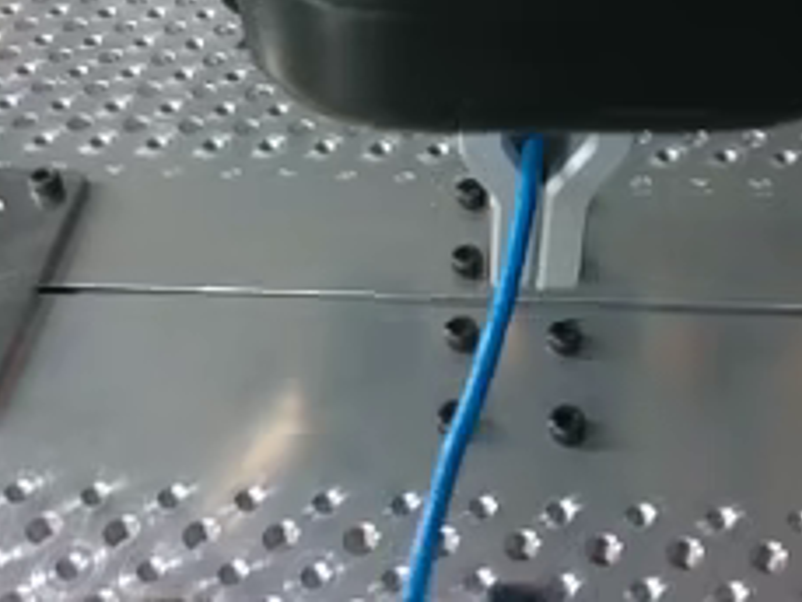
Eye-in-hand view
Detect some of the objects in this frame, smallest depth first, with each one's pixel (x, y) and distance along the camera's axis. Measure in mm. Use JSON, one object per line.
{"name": "black bolt", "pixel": [565, 425], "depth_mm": 288}
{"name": "black bolt", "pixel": [460, 334], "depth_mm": 307}
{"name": "black bolt", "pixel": [565, 337], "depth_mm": 308}
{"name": "black bolt", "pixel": [467, 260], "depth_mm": 332}
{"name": "black bolt", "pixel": [47, 183], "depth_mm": 347}
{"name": "black bolt", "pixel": [471, 194], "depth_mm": 348}

